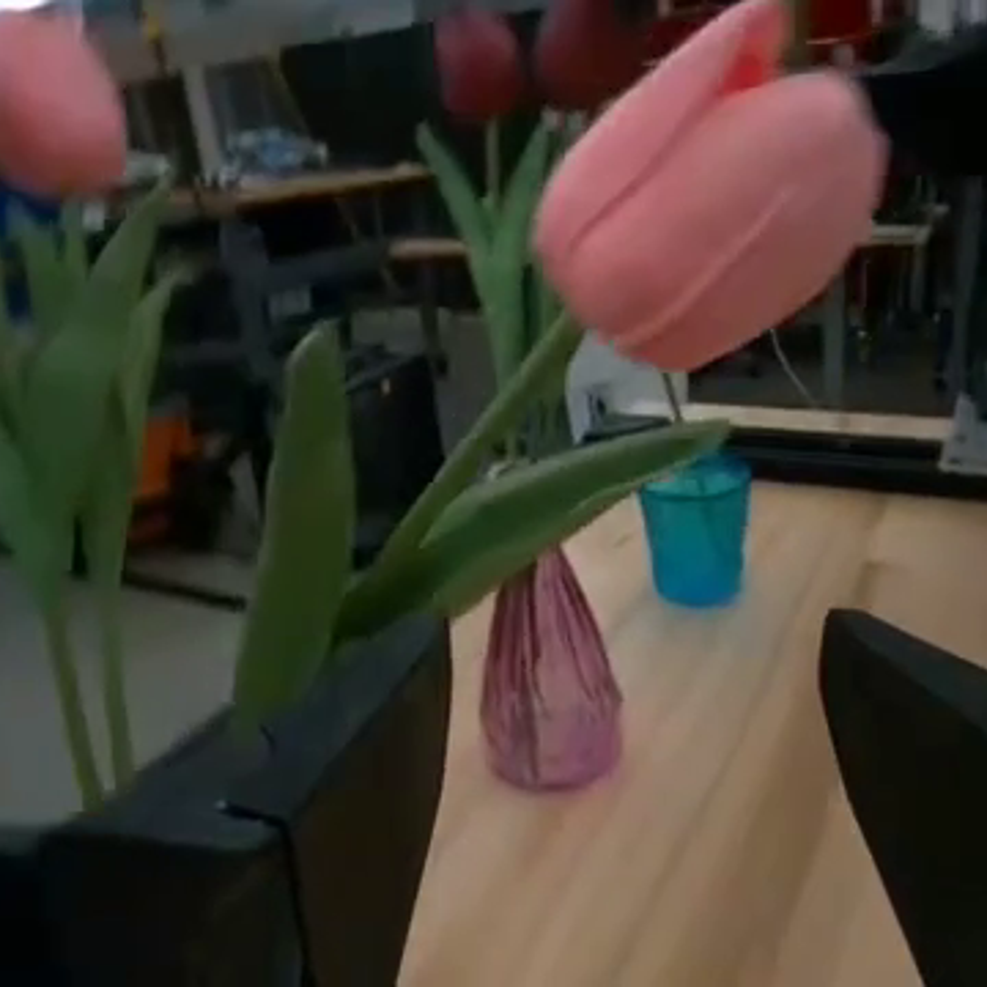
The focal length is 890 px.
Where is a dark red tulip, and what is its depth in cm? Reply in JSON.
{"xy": [579, 67], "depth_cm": 29.7}
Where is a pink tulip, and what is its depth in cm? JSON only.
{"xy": [714, 190], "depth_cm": 10.7}
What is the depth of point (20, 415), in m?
0.203
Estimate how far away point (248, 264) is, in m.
3.438
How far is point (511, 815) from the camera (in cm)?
39.1
